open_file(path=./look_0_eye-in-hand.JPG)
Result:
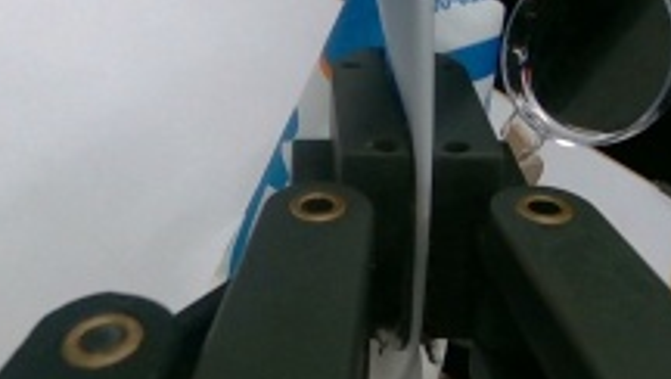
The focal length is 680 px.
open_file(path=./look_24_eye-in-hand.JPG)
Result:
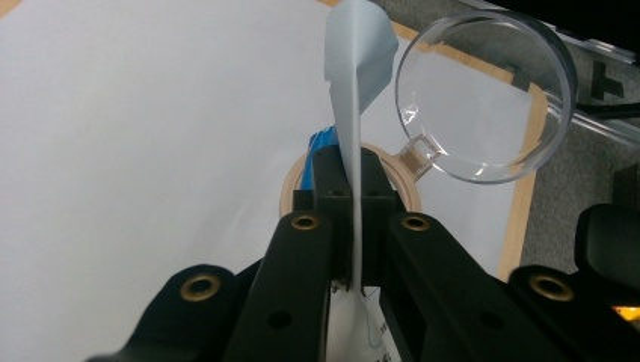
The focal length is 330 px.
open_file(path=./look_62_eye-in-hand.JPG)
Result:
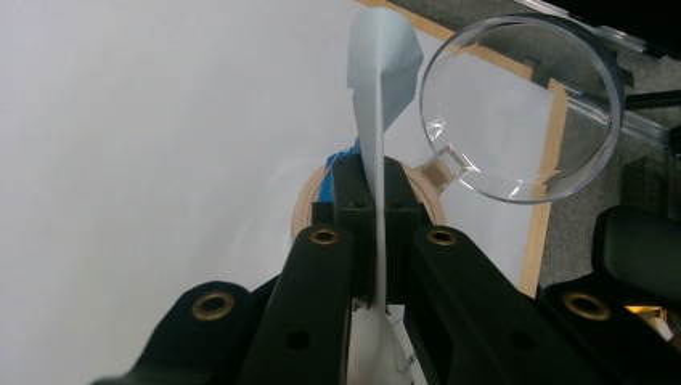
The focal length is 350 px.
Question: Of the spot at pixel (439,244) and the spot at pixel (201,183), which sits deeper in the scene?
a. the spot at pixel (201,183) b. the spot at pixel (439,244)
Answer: a. the spot at pixel (201,183)

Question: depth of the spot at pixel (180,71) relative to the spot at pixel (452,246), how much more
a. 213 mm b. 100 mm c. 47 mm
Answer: a. 213 mm

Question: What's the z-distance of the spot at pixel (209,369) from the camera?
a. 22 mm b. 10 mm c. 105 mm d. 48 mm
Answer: d. 48 mm

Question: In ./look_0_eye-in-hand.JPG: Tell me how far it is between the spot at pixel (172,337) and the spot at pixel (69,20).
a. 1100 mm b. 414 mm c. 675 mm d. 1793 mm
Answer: b. 414 mm

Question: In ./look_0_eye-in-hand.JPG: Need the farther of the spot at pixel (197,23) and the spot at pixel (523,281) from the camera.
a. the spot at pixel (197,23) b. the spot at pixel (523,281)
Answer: a. the spot at pixel (197,23)

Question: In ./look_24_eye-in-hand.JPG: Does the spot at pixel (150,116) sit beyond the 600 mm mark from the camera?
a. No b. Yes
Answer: a. No

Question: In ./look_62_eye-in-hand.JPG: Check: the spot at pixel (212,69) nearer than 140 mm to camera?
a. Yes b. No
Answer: b. No

